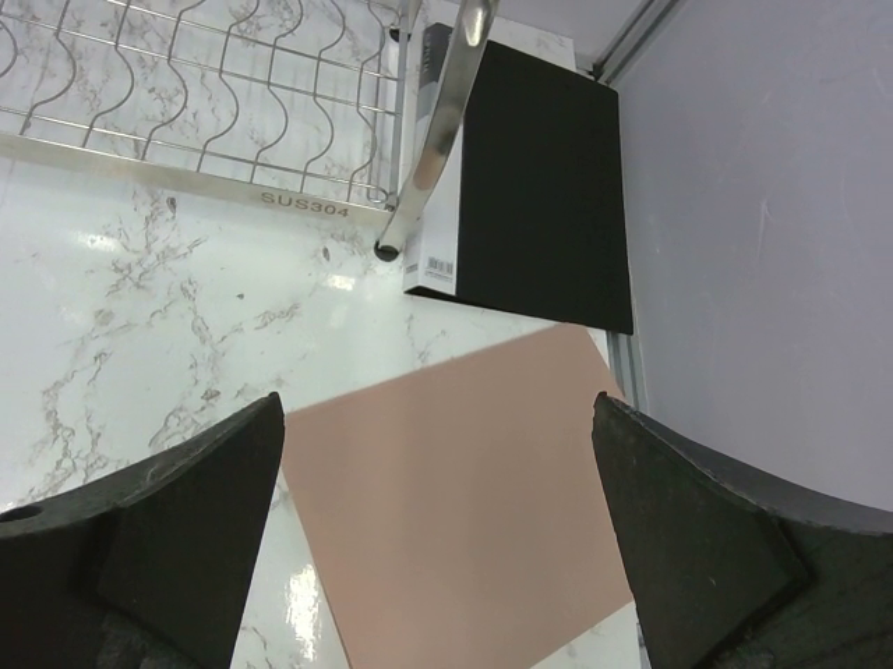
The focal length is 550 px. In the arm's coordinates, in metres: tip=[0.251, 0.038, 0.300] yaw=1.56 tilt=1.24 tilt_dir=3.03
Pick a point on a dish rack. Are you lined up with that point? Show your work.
Dish rack: pixel (265, 103)
Where the gripper would land, going straight down: (326, 494)
Gap right in the image ≈ -0.080 m
Gap up in the image ≈ 0.341 m
Image right, in the arm's axes = (cos(yaw), sin(yaw)) = (cos(1.56), sin(1.56)) = (0.011, 1.000)
Image up, in the arm's axes = (-sin(yaw), cos(yaw)) = (-1.000, 0.011)
Move = gap right × image right + gap up × image up = -0.080 × (0.011, 1.000) + 0.341 × (-1.000, 0.011) = (-0.342, -0.076) m
Target = tip + move = (0.251, 0.038) + (-0.342, -0.076) = (-0.091, -0.038) m
Length of the move = √((-0.342)² + (-0.076)²) = 0.350 m
Lined up (within 0.02 m)? 0.350 ≥ 0.02, so no
